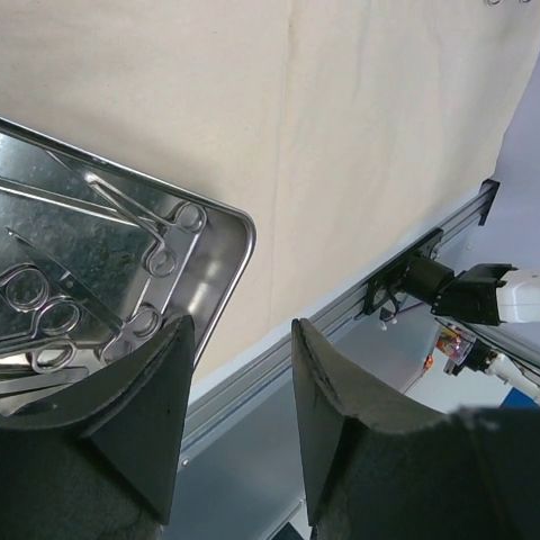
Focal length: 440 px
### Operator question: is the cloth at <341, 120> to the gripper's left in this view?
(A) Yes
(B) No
(B) No

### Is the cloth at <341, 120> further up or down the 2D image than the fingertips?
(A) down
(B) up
(B) up

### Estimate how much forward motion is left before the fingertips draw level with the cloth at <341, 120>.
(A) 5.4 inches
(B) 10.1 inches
(B) 10.1 inches

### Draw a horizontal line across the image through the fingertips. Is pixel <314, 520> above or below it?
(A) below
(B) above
(A) below

